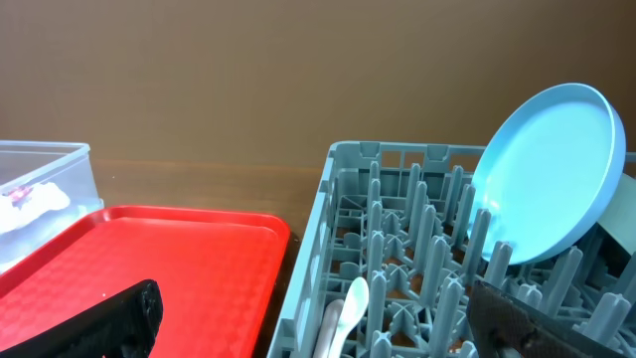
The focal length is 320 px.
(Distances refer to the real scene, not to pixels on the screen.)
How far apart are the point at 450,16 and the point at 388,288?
1.379ft

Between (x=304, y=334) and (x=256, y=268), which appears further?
(x=256, y=268)

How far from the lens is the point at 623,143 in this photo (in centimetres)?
23.0

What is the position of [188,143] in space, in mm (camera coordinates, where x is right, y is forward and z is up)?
(-254, 645, 69)

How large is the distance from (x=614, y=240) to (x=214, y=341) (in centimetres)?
38.8

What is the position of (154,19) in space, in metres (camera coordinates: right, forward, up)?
(-0.276, 0.550, 0.273)

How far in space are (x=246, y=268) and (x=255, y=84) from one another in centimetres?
33.7

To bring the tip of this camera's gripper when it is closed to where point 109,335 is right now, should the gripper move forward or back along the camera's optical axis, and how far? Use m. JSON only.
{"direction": "back", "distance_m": 0.023}

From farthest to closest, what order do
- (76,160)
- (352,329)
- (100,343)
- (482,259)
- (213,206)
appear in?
(213,206) > (76,160) > (482,259) > (352,329) > (100,343)

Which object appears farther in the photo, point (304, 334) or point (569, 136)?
point (569, 136)

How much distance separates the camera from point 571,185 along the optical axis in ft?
0.908

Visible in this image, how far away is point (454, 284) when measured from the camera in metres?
0.228

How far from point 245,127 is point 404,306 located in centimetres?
44.4

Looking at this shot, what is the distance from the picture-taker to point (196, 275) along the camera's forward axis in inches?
14.63

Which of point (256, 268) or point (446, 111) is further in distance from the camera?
point (446, 111)

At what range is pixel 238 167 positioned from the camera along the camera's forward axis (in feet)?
2.146

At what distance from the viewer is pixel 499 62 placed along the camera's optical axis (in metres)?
0.514

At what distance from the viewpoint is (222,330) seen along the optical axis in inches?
12.01

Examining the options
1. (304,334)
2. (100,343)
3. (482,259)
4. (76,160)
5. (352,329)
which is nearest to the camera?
(100,343)

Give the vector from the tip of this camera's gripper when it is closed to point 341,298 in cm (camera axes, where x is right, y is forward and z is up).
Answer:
(2.6, 21.6, -8.1)

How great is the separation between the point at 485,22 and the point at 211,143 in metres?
0.519

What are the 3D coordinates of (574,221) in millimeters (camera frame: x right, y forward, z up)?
(200, 246, -33)

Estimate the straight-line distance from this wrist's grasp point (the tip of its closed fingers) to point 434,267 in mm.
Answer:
238

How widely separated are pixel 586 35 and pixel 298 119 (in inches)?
18.43

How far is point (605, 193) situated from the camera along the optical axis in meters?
0.234

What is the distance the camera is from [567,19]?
478mm

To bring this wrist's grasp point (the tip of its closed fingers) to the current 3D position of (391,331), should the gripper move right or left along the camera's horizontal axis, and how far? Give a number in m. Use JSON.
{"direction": "right", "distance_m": 0.066}
